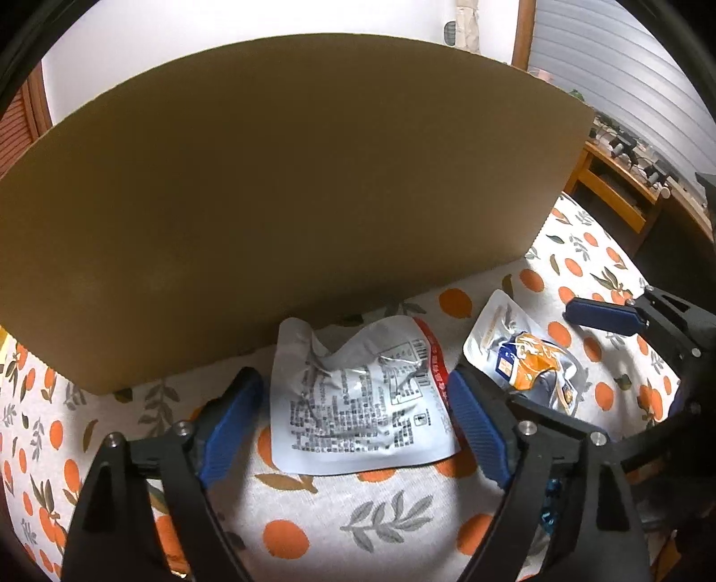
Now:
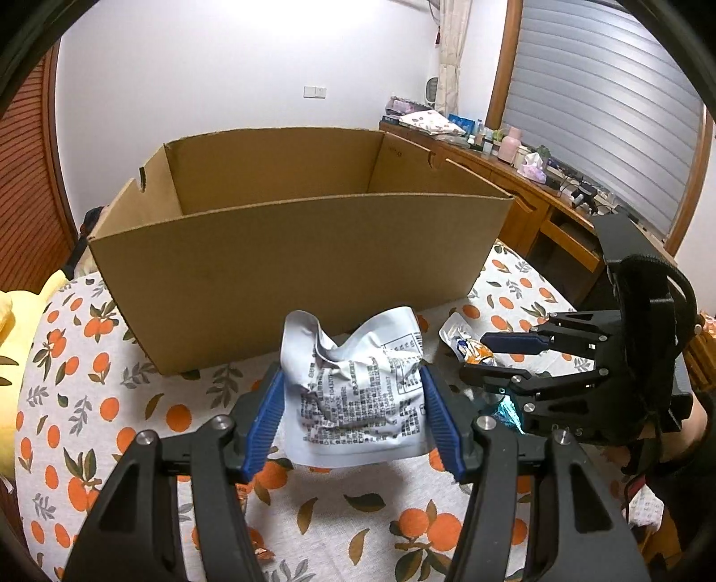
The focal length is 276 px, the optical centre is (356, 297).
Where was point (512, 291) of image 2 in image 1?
[577, 251]
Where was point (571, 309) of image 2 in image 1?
[644, 281]
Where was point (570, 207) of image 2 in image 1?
[609, 156]
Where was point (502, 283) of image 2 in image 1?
[565, 239]
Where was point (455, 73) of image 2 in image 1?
[473, 16]
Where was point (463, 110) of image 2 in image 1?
[486, 54]
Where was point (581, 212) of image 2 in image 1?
[620, 163]
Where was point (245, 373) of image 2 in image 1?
[183, 395]
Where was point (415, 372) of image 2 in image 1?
moved
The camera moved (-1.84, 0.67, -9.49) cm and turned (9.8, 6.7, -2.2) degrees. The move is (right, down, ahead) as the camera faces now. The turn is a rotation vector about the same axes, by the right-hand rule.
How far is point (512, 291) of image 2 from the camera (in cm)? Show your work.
Match in image 1: (577, 251)
Lens distortion: too large to triangulate
Depth ≈ 31.0 cm
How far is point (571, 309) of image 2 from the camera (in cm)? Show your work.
Match in image 1: (644, 281)
Lens distortion: too large to triangulate
Depth ≈ 30.2 cm
